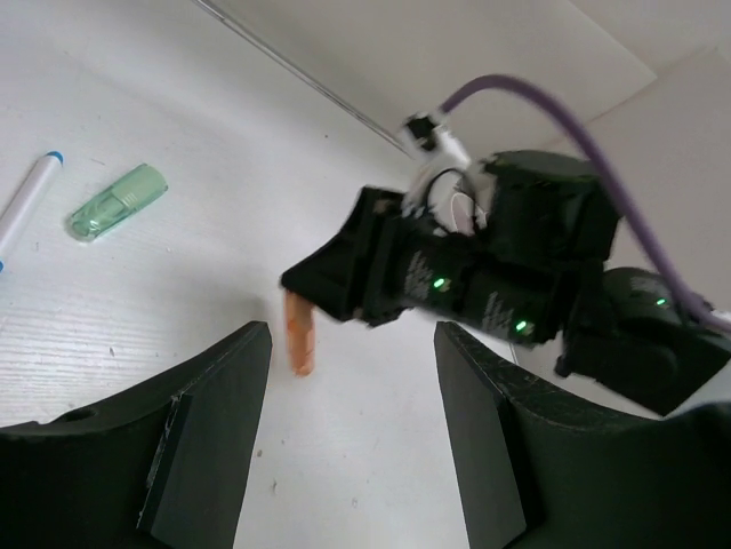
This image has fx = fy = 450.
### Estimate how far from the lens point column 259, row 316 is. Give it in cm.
39.1

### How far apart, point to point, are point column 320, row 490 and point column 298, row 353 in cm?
11.4

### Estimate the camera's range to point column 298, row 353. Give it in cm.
36.4

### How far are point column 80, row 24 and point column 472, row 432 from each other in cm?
45.3

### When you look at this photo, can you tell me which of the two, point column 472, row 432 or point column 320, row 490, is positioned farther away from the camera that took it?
point column 320, row 490

